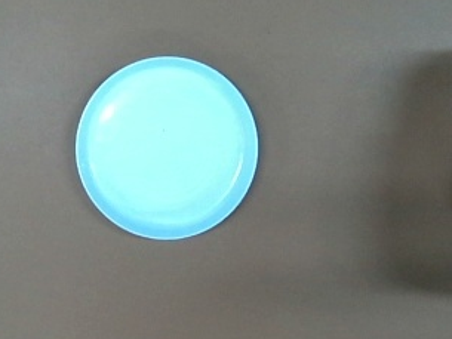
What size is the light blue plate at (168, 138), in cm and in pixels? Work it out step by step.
True size ≈ 18.6 cm
Edge pixels: (166, 56), (166, 239)
Size in pixels = 239 - 56 = 183 px
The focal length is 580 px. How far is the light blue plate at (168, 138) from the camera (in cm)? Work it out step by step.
Distance = focal length · true size / size in pixels = 580 · 18.6 / 183 = 59.0 cm
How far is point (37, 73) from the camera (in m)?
0.59
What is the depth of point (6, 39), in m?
0.59
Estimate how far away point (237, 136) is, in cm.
59.2
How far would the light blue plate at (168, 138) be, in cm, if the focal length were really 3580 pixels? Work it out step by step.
Distance = focal length · true size / size in pixels = 3580 · 18.6 / 183 = 363.9 cm
